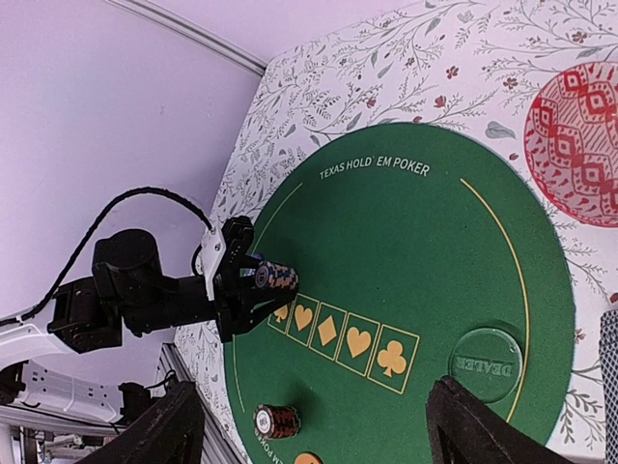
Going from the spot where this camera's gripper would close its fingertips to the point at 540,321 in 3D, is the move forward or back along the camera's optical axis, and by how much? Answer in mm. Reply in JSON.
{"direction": "forward", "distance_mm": 98}

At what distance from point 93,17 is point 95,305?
618mm

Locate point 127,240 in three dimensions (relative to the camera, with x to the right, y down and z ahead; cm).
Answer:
(-18.1, 1.0, 29.3)

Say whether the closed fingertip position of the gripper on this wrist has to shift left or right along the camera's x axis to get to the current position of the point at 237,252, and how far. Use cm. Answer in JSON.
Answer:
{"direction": "left", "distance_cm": 7.6}

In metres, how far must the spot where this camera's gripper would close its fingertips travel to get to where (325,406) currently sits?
0.263

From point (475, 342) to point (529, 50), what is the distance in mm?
275

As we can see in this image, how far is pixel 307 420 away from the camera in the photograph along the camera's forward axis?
33.1 cm

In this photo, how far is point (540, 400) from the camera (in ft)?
0.564

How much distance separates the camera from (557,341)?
0.177 meters

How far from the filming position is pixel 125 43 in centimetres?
55.7

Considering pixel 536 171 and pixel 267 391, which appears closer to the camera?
pixel 536 171

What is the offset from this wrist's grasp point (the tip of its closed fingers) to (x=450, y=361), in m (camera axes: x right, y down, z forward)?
(0.111, 0.053, 0.140)

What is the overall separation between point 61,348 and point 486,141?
1.651 feet

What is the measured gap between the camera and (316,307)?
37.1 cm

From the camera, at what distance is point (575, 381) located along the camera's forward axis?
15.9 cm

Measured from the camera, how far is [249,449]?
39.0 cm

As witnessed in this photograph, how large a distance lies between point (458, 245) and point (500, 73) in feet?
0.576

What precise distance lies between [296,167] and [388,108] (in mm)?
167

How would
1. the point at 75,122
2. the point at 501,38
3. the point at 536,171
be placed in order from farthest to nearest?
the point at 75,122 > the point at 501,38 > the point at 536,171

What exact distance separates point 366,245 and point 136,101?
1.932ft

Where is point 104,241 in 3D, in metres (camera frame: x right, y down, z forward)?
(-0.205, 0.011, 0.284)

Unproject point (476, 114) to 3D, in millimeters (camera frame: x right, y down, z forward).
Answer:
(159, -110, 275)

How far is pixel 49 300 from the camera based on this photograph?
298 mm

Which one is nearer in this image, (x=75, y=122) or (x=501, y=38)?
(x=501, y=38)

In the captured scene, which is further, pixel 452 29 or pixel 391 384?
pixel 452 29

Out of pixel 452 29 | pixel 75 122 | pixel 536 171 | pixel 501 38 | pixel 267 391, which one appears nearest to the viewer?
pixel 536 171

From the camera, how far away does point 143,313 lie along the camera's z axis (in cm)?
32.0
